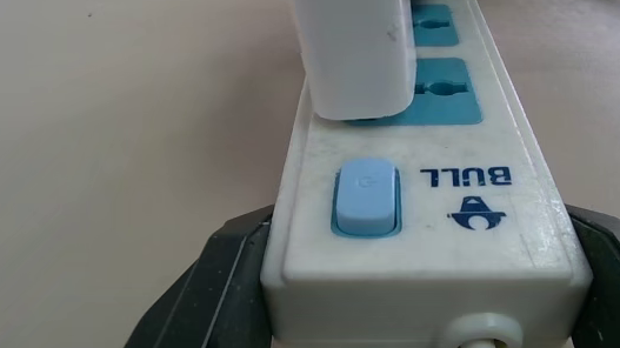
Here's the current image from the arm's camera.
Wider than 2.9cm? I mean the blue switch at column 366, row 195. No
